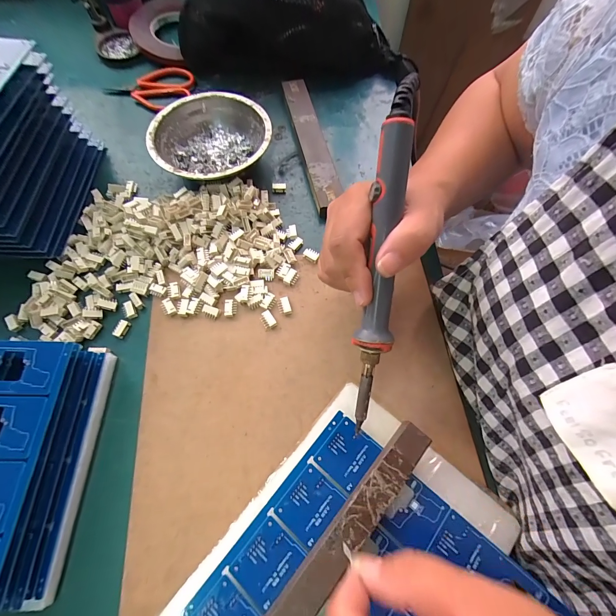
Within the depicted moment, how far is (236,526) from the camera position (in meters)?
0.211

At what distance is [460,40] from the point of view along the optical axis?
0.605 meters

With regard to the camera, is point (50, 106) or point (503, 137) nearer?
point (503, 137)

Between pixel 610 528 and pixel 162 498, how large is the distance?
267 mm

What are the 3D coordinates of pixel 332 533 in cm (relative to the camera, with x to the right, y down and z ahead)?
(1.5, 13.9, 19.1)

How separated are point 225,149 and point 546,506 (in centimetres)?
41.7

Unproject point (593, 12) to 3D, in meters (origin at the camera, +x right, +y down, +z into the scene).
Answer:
(0.158, -0.163, 0.172)

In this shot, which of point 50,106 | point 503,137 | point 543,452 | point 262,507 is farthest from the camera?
point 50,106

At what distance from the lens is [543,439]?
0.174 m

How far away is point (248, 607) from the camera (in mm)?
189

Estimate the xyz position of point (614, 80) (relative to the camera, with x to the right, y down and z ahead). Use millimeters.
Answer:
(153, -114, 155)

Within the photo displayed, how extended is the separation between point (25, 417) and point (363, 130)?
438mm

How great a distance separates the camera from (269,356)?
0.902 feet

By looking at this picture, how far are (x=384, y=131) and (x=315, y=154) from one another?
191mm

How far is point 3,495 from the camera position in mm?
196

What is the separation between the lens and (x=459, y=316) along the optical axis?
249mm

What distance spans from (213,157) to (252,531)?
0.353 m

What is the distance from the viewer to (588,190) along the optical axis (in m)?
0.160

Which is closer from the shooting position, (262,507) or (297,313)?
(262,507)

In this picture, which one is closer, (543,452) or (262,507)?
(543,452)

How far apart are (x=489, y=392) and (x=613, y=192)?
0.436 ft

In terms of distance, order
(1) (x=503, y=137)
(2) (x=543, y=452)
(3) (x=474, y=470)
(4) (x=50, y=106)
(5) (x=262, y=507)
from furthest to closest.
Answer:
(4) (x=50, y=106) > (1) (x=503, y=137) > (3) (x=474, y=470) > (5) (x=262, y=507) > (2) (x=543, y=452)

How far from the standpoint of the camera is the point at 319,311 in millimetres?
293
